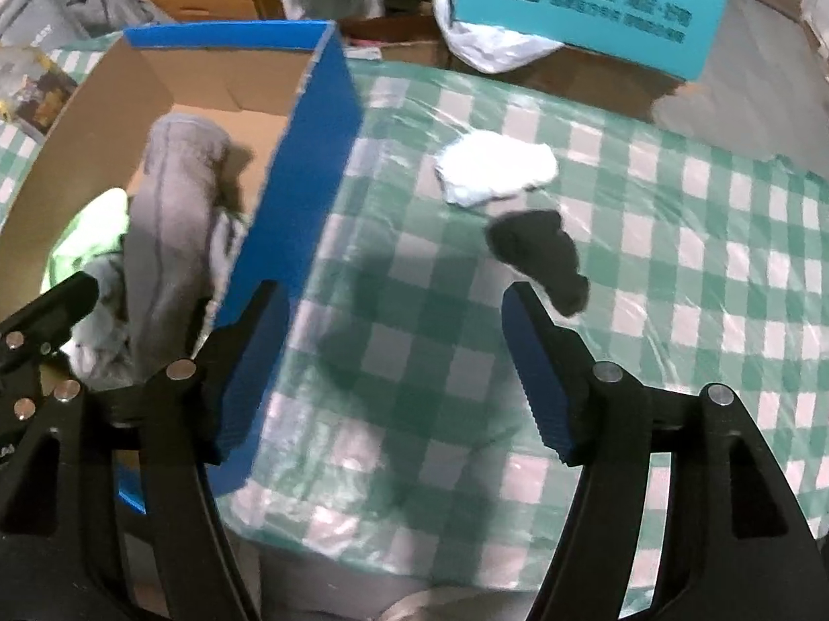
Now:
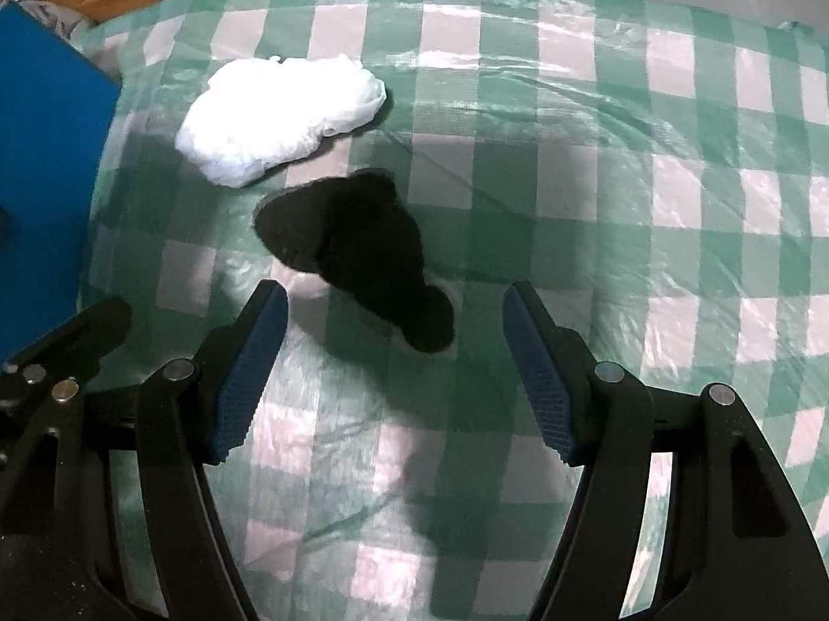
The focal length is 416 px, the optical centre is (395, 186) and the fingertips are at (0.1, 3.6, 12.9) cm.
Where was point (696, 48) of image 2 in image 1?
[710, 170]
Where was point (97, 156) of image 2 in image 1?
[341, 161]
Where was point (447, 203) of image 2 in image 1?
[579, 237]
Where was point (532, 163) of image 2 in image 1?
[620, 223]
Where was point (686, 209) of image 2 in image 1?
[695, 259]
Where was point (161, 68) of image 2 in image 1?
[393, 113]
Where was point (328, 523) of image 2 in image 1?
[489, 439]
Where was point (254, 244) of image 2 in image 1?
[474, 245]
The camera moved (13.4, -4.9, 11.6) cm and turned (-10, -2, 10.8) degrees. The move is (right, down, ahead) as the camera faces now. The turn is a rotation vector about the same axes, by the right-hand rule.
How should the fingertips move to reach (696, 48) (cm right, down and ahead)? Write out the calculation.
Match in image 1: (710, 170)
Lens distortion: too large to triangulate
Depth: about 17.2 cm
Right of the camera: about 16.3 cm
Down from the camera: about -7.5 cm
Offset = (right, down, depth) - fingertips = (16.3, -7.5, 17.2) - (0.1, 3.6, 12.9) = (16.2, -11.1, 4.3) cm
Would the fingertips close on that exact spot? no
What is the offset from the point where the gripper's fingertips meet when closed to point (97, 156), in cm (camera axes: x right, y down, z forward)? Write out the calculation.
Match in image 1: (341, 161)
Lens distortion: too large to triangulate
Depth: about 19.5 cm
Right of the camera: about -17.3 cm
Down from the camera: about -1.8 cm
Offset = (right, down, depth) - fingertips = (-17.3, -1.8, 19.5) - (0.1, 3.6, 12.9) = (-17.4, -5.4, 6.6) cm
Would the fingertips close on that exact spot? no
